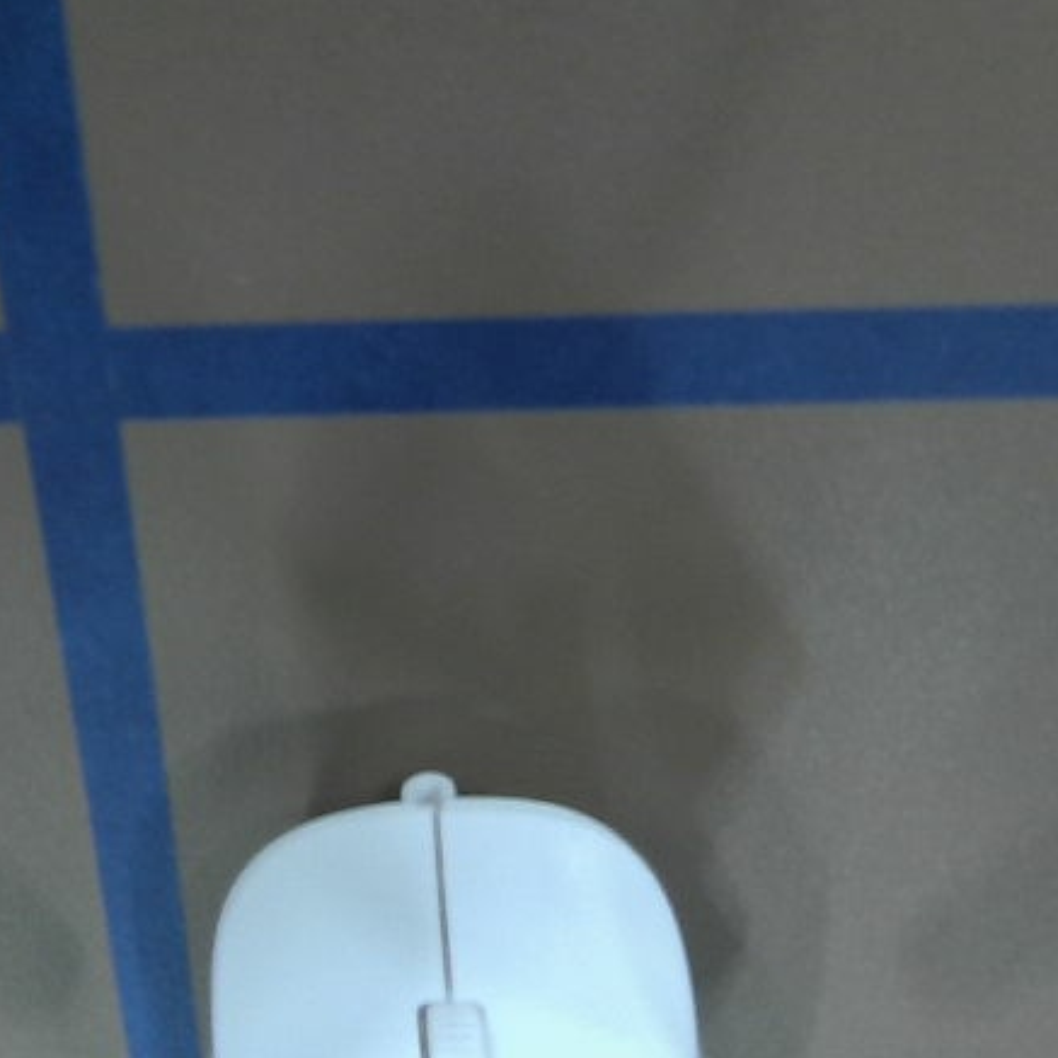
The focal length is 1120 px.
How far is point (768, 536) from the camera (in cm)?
12.1
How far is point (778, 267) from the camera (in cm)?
10.8
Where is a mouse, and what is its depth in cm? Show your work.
Location: (429, 945)
Opposite edges: (216, 936), (681, 936)
Span in the image = 681 - 216 = 465 px
True span: about 5.3 cm
Distance = focal length * true span / span in the image = 1120 * 5.3 / 465 = 12.8 cm
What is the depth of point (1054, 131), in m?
0.103
